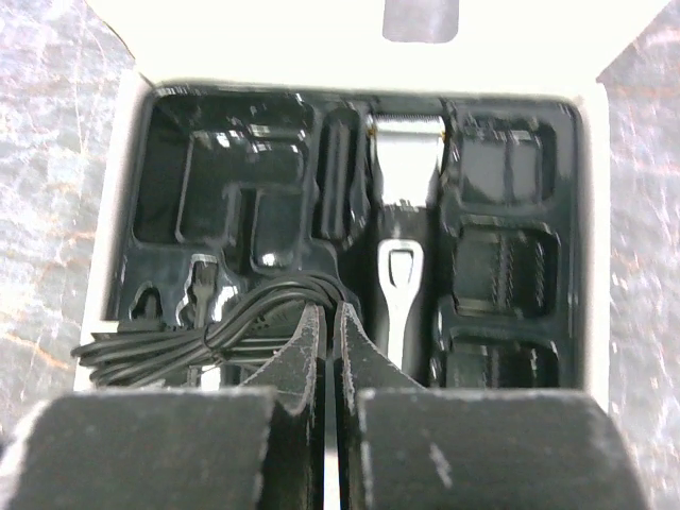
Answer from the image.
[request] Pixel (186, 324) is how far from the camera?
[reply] about 23.1 centimetres
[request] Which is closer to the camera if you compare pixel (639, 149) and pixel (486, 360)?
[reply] pixel (486, 360)
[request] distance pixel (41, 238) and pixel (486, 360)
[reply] about 31.5 centimetres
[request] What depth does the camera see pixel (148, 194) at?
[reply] about 24.9 centimetres
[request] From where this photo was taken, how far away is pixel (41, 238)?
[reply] about 30.2 centimetres
